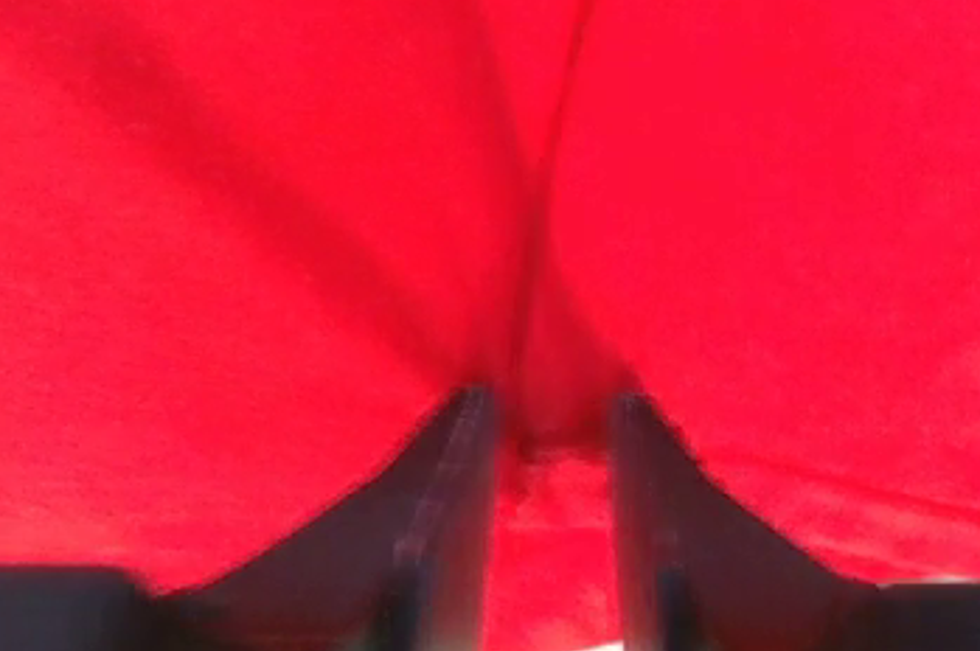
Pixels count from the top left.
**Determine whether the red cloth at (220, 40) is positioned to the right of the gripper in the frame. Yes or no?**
No

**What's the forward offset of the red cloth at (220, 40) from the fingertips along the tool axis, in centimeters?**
1.9

